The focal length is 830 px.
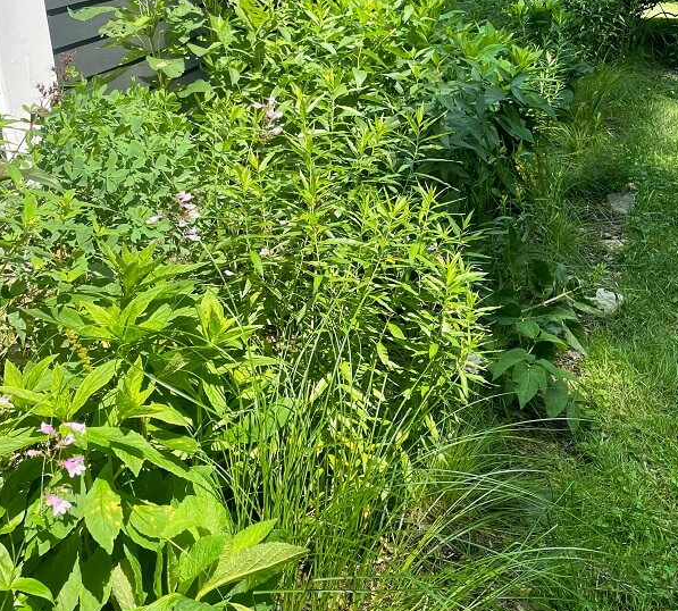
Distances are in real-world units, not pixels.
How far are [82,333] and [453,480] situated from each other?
1.13 m

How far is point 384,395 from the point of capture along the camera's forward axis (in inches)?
102

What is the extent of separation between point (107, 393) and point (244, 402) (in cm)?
56

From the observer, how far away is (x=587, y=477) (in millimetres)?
2821

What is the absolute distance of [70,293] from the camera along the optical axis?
178 cm

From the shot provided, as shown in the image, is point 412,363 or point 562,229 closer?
point 412,363

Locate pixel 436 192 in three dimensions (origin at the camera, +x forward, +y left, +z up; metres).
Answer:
(2.89, -0.34, 0.40)

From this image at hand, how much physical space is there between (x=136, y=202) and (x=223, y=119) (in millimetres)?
649

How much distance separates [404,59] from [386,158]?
65 centimetres

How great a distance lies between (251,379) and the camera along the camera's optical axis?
199cm

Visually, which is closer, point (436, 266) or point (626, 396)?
point (436, 266)

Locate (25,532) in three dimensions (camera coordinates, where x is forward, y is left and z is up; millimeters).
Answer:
(1503, 569, -411)

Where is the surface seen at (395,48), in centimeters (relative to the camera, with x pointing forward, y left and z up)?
(327, -23, 103)

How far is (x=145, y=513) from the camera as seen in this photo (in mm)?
1518

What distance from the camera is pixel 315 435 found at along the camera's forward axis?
201 centimetres

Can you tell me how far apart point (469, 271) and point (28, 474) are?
1.46m

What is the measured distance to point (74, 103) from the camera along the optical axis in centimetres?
239

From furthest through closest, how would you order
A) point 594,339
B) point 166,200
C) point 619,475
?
point 594,339 > point 619,475 > point 166,200

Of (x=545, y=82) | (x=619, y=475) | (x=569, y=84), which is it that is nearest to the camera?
(x=619, y=475)

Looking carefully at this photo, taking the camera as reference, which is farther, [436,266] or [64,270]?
[436,266]

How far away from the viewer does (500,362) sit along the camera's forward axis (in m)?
3.05

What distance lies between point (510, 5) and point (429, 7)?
214 centimetres

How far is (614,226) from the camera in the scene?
487 cm
